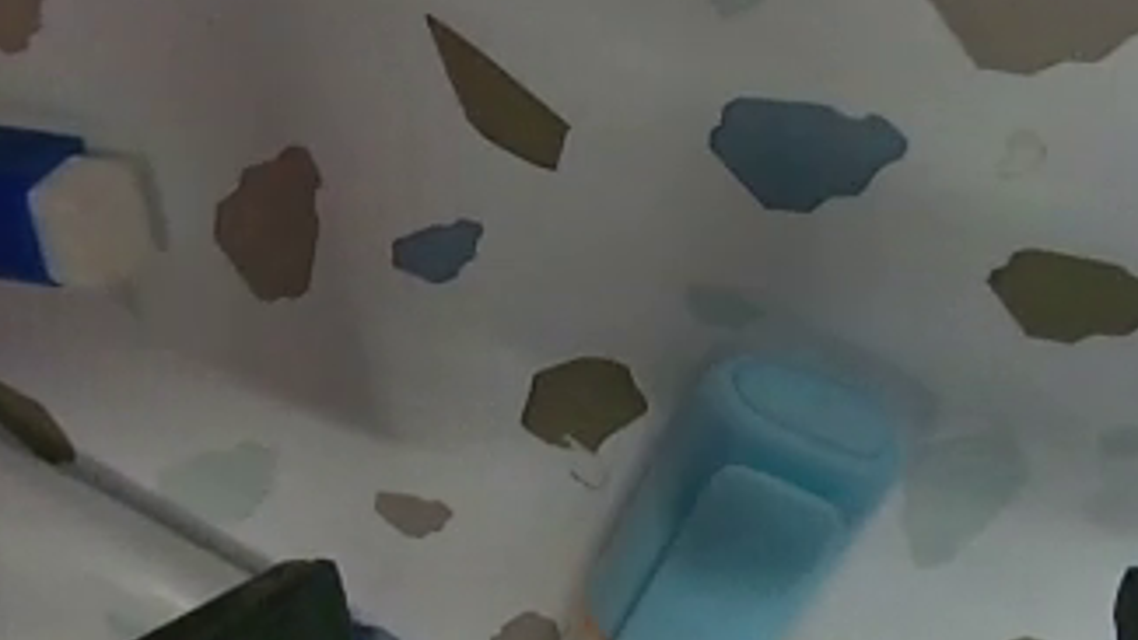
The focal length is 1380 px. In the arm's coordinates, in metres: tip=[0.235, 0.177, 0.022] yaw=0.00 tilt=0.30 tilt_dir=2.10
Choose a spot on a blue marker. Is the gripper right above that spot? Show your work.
Blue marker: at (768, 473)
Going straight down, the gripper lands at: (726, 588)
Offset right in the picture ≈ 0.005 m
Offset up in the picture ≈ 0.015 m
Picture right, in the arm's axes = (cos(yaw), sin(yaw)) = (cos(0.00), sin(0.00)) = (1.000, 0.000)
Picture up, in the arm's axes = (-sin(yaw), cos(yaw)) = (0.000, 1.000)
Move = offset right × picture right + offset up × picture up = 0.005 × (1.000, 0.000) + 0.015 × (0.000, 1.000) = (0.005, 0.015) m
New position = tip + move = (0.235, 0.177) + (0.005, 0.015) = (0.240, 0.192) m
Length of the move = √(0.005² + 0.015²) = 0.016 m
Lined up (within 0.02 m)? 0.016 < 0.02, so yes
